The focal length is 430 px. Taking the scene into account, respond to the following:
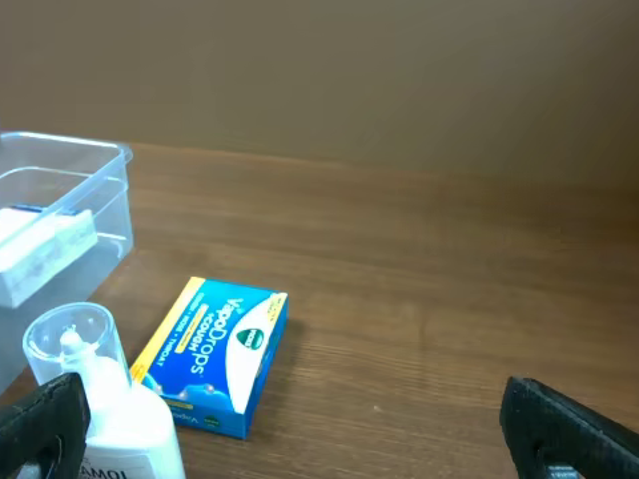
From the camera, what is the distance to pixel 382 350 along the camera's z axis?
13.27 inches

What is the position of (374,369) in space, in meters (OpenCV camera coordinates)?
(0.041, 0.096, 0.322)

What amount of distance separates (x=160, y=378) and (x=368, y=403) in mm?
138

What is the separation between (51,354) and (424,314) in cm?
29.3

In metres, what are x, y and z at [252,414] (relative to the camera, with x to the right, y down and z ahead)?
(-0.043, 0.112, 0.275)

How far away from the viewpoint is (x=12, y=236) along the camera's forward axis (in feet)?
0.835

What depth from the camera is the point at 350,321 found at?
0.361 metres

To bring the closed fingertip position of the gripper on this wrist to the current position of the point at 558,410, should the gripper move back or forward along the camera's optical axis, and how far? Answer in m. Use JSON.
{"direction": "back", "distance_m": 0.017}

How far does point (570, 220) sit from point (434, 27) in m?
0.286

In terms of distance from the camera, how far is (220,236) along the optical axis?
0.449 m

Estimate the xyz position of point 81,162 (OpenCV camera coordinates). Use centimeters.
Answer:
(-21.3, -6.9, 37.9)

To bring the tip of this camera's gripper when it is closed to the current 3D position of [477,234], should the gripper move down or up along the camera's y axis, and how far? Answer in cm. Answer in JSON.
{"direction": "up", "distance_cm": 4.0}

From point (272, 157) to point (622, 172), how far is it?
1.594 ft

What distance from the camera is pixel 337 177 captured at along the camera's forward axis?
1.919ft

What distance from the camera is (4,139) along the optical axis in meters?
0.370

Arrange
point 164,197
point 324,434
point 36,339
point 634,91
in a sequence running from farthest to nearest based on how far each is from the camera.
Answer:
point 634,91 → point 164,197 → point 324,434 → point 36,339

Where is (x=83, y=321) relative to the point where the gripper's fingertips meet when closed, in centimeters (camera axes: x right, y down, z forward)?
(-8.5, -0.4, 6.4)

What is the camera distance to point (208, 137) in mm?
623

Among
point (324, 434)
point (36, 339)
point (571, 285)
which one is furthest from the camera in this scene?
point (571, 285)

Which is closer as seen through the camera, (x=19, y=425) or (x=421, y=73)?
(x=19, y=425)

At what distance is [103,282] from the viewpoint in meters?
0.375

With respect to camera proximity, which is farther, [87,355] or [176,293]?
[176,293]

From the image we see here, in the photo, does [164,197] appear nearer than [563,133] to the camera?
Yes

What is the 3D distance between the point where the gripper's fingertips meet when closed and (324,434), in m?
0.201

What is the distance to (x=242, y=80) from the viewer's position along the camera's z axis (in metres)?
0.575

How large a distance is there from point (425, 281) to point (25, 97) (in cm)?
61.8

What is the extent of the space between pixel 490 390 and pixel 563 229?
284mm
